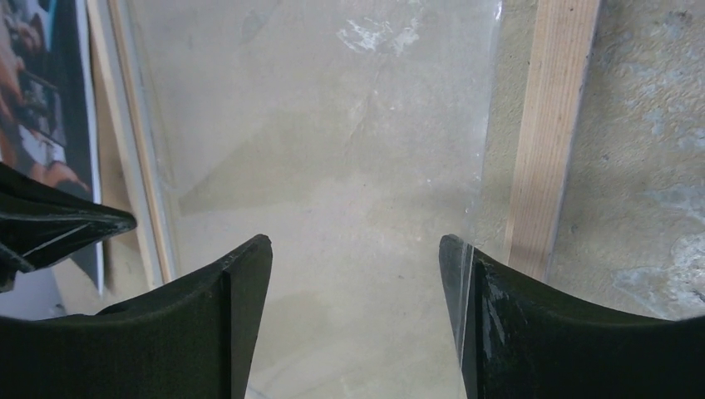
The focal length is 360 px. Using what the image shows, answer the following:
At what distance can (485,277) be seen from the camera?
3.85 inches

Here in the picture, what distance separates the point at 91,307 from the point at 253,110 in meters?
0.491

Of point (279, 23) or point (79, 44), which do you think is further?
point (79, 44)

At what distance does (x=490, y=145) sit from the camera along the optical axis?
0.162 metres

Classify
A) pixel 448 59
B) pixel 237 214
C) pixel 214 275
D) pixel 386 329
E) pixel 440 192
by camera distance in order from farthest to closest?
pixel 237 214
pixel 386 329
pixel 440 192
pixel 448 59
pixel 214 275

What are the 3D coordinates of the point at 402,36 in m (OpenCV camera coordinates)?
(0.021, -0.080, 0.170)

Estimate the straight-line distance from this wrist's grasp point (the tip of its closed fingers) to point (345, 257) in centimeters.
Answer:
8.1

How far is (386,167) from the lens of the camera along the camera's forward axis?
195mm

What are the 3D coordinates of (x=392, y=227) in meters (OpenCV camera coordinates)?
(0.019, 0.012, 0.203)

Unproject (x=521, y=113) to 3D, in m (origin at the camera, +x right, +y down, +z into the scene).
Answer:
(0.069, -0.039, 0.152)

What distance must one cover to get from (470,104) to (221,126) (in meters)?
0.177

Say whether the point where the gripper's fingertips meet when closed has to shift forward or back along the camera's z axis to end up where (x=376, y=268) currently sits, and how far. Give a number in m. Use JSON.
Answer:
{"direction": "forward", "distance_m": 0.068}

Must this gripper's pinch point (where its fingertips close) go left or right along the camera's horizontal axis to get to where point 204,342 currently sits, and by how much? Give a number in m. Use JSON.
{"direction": "left", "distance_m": 0.035}

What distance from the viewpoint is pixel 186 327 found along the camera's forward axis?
0.251ft

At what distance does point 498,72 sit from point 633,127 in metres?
0.054

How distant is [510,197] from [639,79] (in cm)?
6.4

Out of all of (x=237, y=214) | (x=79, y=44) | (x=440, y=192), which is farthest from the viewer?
(x=79, y=44)

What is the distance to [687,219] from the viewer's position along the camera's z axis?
0.132 meters

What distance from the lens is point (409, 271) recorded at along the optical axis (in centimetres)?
20.5

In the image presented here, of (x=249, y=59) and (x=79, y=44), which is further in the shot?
(x=79, y=44)

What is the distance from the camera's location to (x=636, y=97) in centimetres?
13.0

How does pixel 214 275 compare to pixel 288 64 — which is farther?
pixel 288 64

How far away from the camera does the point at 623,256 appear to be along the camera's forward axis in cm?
14.6

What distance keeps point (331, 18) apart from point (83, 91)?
29.9 centimetres

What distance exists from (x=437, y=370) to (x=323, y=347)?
0.089 metres

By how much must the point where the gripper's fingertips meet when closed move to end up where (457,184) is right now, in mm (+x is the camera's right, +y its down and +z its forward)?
(50, -26, 26)

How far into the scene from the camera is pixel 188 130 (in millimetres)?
281
